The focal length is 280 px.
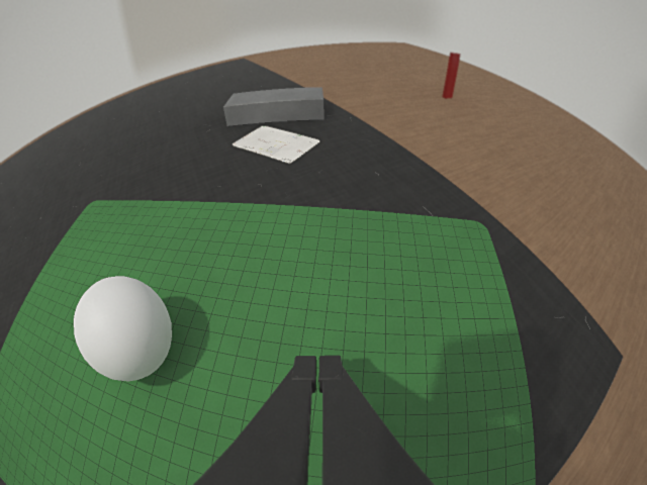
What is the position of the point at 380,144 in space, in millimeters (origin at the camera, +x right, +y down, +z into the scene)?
(62, -106, 293)

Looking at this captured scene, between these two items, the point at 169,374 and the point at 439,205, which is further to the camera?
the point at 439,205

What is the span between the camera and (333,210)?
221 mm

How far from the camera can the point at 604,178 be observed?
1464 mm

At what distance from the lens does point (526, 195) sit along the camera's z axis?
48.83 inches

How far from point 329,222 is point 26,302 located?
11.42 inches

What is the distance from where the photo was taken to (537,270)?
17.8 centimetres

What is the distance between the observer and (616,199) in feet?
4.212

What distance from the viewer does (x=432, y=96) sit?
217.7 centimetres

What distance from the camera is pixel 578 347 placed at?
0.432 feet

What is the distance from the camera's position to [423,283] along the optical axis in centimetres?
17.5

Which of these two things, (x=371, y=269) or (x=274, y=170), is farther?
(x=274, y=170)

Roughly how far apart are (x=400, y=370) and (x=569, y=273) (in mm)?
1273

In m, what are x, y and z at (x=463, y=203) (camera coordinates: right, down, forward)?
(0.123, -0.034, 0.228)

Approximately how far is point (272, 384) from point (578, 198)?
1996 mm

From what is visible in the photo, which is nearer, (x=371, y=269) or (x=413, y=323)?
(x=413, y=323)

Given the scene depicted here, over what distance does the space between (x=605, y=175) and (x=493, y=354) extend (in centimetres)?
271.4
